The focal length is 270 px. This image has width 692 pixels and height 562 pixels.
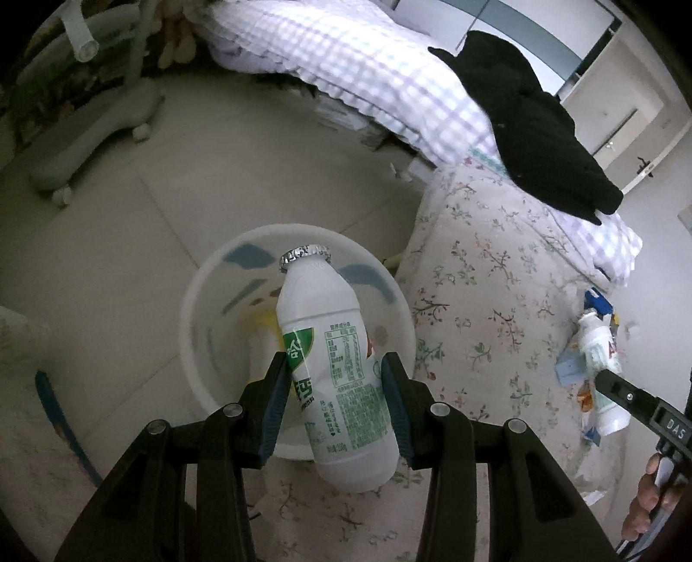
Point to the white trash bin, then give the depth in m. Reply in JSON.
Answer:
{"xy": [203, 346], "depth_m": 0.182}

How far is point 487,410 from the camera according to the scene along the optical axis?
0.624ft

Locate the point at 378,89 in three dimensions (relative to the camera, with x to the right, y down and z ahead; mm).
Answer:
(84, -425, 434)

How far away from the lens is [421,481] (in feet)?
0.502

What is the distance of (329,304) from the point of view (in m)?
0.107

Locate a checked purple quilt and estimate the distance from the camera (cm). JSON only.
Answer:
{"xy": [368, 65], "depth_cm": 41.4}

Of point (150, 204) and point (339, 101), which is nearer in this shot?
point (150, 204)

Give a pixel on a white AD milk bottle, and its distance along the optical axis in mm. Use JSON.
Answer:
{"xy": [333, 359], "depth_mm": 101}

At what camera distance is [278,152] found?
2.206 feet

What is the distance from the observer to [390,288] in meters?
0.228

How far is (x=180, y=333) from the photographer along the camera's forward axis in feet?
0.504

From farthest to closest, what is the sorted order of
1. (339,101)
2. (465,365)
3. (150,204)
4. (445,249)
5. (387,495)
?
(339,101)
(150,204)
(445,249)
(465,365)
(387,495)

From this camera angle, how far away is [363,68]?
0.423m

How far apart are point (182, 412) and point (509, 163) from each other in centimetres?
70.5

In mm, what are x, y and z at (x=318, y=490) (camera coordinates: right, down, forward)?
(-21, 206, 219)

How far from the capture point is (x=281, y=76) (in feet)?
2.590

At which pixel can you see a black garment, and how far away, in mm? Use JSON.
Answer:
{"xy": [528, 126], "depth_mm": 318}

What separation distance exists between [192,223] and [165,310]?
0.669 ft

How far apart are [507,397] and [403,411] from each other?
0.643 feet

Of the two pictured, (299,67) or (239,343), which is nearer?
(239,343)

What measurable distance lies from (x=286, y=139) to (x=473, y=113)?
1.801ft
